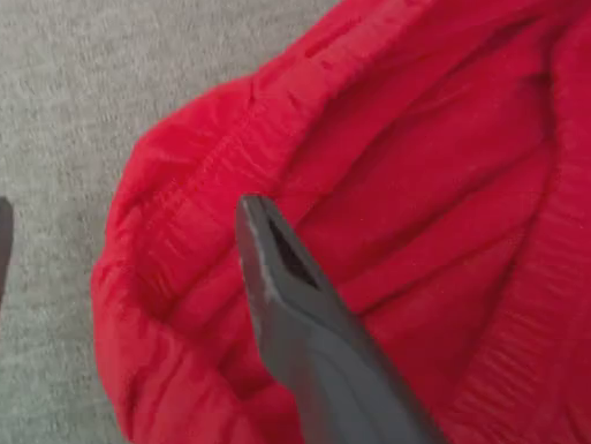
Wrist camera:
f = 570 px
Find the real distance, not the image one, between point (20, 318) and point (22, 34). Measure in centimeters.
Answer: 10.2 centimeters
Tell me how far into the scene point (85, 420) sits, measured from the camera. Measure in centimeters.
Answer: 14.3 centimeters
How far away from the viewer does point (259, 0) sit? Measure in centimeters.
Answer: 18.7 centimeters
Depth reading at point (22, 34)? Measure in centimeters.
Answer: 18.1 centimeters
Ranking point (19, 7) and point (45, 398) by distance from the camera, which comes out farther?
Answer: point (19, 7)
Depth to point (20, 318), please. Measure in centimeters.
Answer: 15.0 centimeters
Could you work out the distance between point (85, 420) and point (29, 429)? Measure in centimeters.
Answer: 1.5 centimeters
